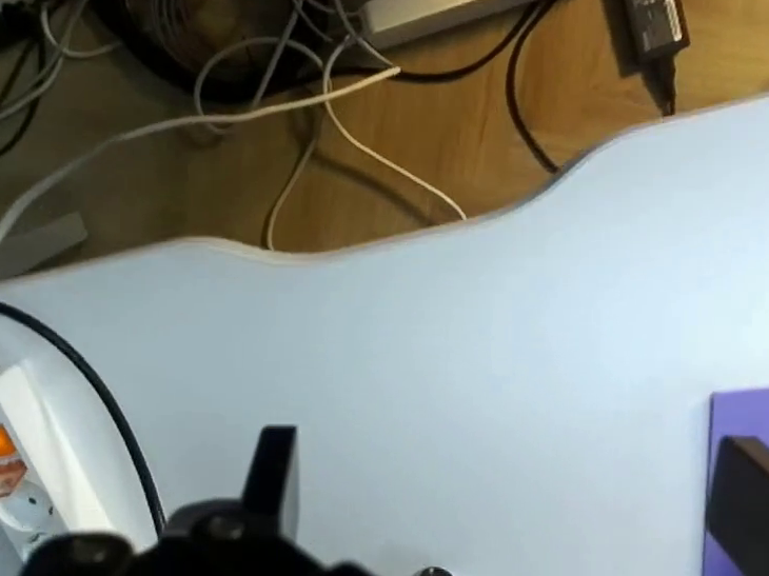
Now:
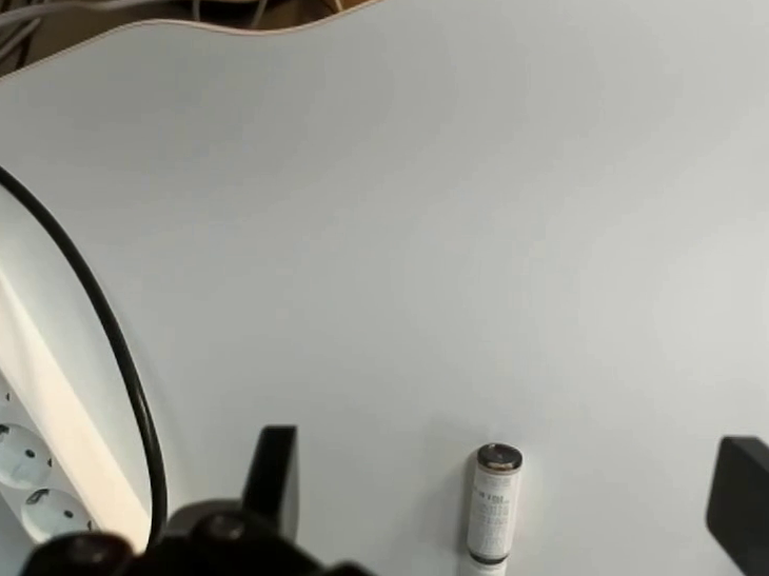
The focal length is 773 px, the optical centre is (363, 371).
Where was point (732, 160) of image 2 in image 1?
[621, 383]
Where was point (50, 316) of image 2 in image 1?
[86, 446]
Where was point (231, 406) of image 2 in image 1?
hidden
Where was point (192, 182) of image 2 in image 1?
[213, 360]
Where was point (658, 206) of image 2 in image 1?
[567, 410]
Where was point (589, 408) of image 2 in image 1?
[509, 545]
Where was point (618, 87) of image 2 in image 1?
[541, 327]
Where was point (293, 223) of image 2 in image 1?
[290, 396]
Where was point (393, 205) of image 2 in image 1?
[368, 390]
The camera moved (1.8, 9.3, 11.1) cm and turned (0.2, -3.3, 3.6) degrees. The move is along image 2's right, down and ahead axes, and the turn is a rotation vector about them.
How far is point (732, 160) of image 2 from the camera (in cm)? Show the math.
In image 1: (621, 383)
Lens distortion: small
Corrected for the turn = (621, 383) rotated by (-0.2, 3.3, -3.6) degrees = (672, 368)
Parallax in y = 368 - 160 = 208 px
Pixels from centre = 368 - 371 = -3 px
Depth = (focal length * move down - pixels from centre * move ahead) / parallax = (773 * 9.3 - (-3) * 11.1) / 208 = (7188.9 - (-33.3)) / 208 = 7222.2 / 208 = 34.7 cm
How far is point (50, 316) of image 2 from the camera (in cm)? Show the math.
In image 1: (86, 446)
Lens distortion: small
Corrected for the turn = (86, 446) rotated by (-0.2, 3.3, -3.6) degrees = (140, 463)
Parallax in y = 463 - 316 = 147 px
Pixels from centre = 463 - 371 = 92 px
Depth = (focal length * move down - pixels from centre * move ahead) / parallax = (773 * 9.3 - 92 * 11.1) / 147 = (7188.9 - 1021.2) / 147 = 6167.7 / 147 = 42.0 cm
